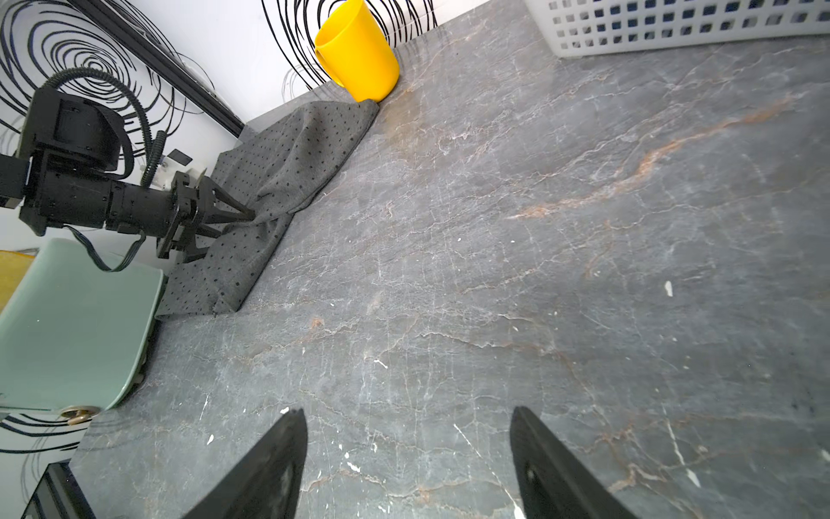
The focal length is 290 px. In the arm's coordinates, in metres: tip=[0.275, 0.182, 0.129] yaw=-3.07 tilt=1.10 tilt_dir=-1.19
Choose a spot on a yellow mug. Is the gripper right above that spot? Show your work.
Yellow mug: pixel (352, 51)
Going straight down, the gripper lands at: (504, 438)
Offset right in the picture ~ -0.106 m
Offset up in the picture ~ 0.401 m
Picture right, in the arm's axes = (cos(yaw), sin(yaw)) = (cos(-3.07), sin(-3.07)) = (-0.997, -0.072)
Picture up, in the arm's axes = (-sin(yaw), cos(yaw)) = (0.072, -0.997)
Move = offset right * picture right + offset up * picture up = -0.106 * (-0.997, -0.072) + 0.401 * (0.072, -0.997) = (0.135, -0.392) m
Goal = tip + move = (0.275, 0.182) + (0.135, -0.392) = (0.410, -0.210) m
Distance to move = sqrt(0.135**2 + (-0.392)**2) = 0.415 m
Lined up (within 0.02 m)? 0.415 >= 0.02, so no
